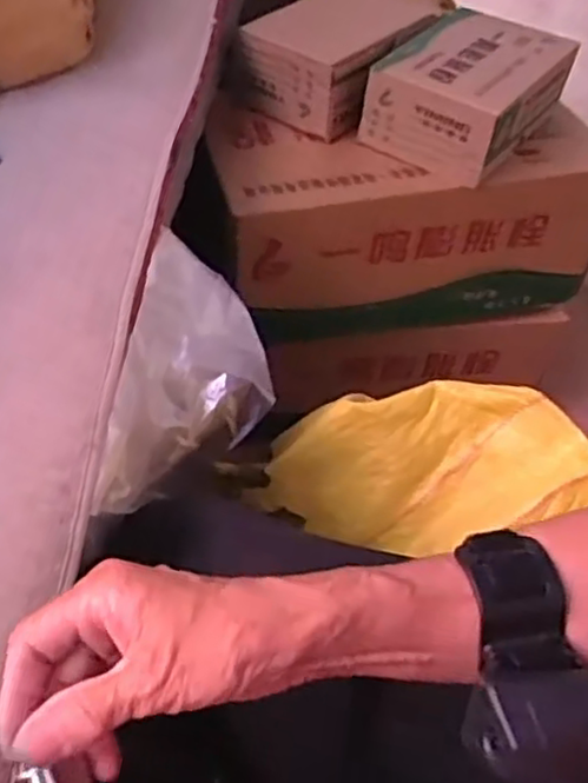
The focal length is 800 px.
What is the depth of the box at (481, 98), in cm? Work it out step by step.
Edges: (374, 64), (536, 129)
Physical span ≈ 17.2 cm
Apparent span = √((536 - 374)² + (129 - 64)²) = 175 px
Depth = focal length × physical span / apparent span = 800 × 17.2 / 175 = 78.6 cm
